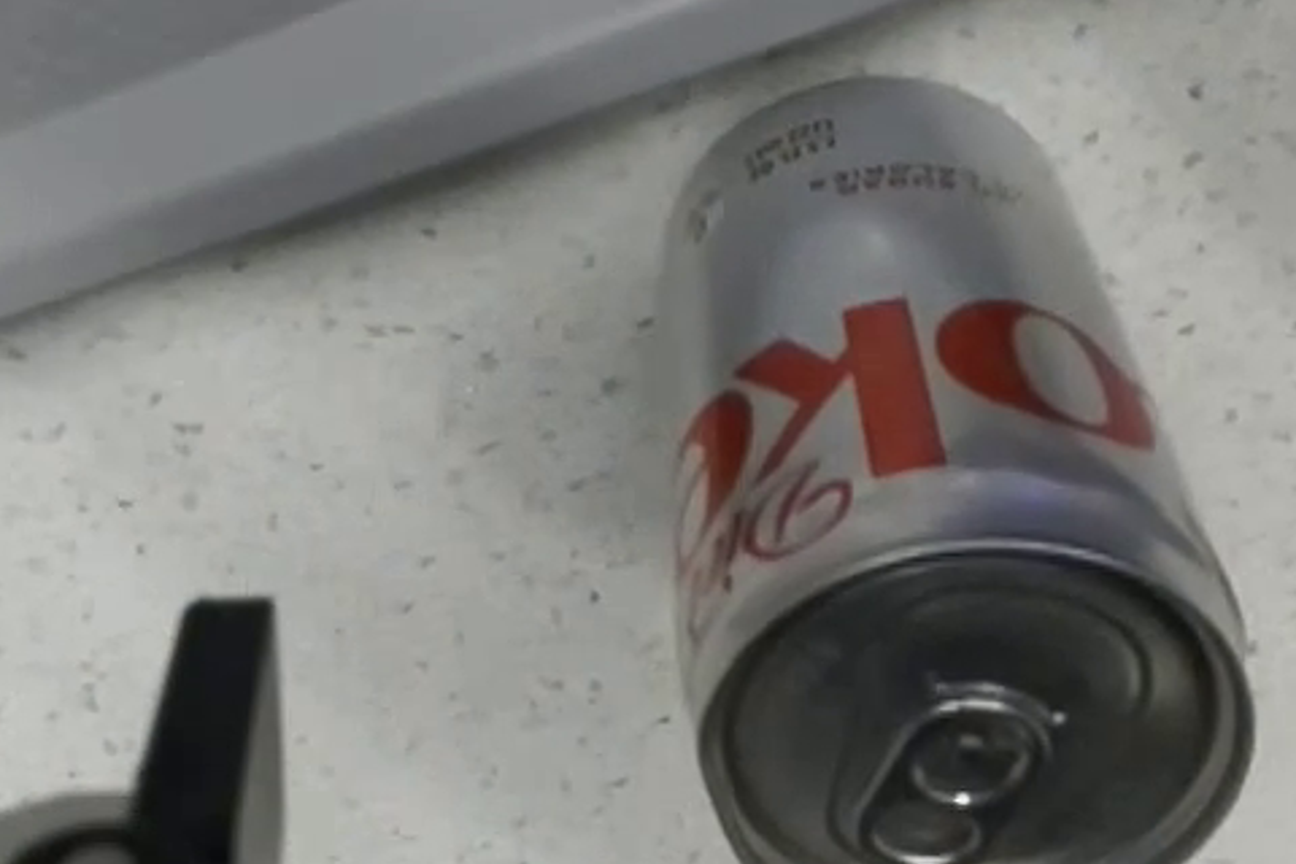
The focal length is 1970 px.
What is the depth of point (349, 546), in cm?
31.9
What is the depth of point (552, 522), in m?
0.313
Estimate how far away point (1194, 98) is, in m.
0.264
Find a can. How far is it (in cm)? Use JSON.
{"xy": [954, 611], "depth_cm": 18.4}
